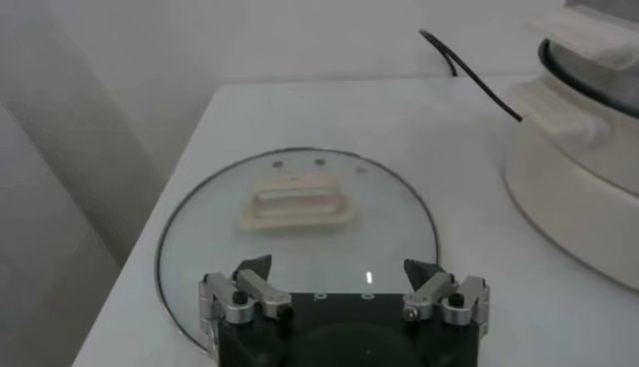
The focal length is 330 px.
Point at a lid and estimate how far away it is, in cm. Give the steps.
Location: (307, 205)
Edges: (156, 269), (421, 201)
Apparent size = sqrt((421 - 156)^2 + (269 - 201)^2) = 274 px
Physical size ≈ 28.4 cm
Depth = focal length * physical size / apparent size = 330 * 28.4 / 274 = 34.2 cm
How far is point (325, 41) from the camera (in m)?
0.58
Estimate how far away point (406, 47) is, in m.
0.60
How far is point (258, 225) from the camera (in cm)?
31.5
